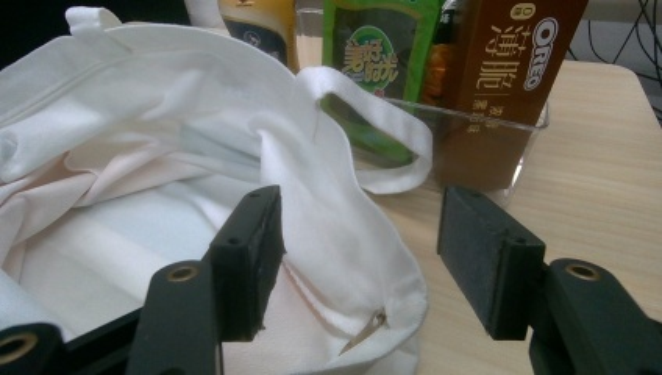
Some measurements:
Input: what is distance of the point at (447,297) to the camera
Round it.
Output: 0.22 m.
Input: What distance separates the point at (269,358) from the camera? Round it.
Output: 0.19 m.
Input: How much further from the camera does the point at (654,149) appear to be than the point at (289,124)? Round it.
Output: 0.09 m.
Input: how far away is the point at (158,332) from the camera in this shot
Round it.
Output: 0.05 m.
Input: Would the point at (472,69) be more than 0.5 m from the camera in this shot? Write 1 for yes and 0 for no.
Output: 0
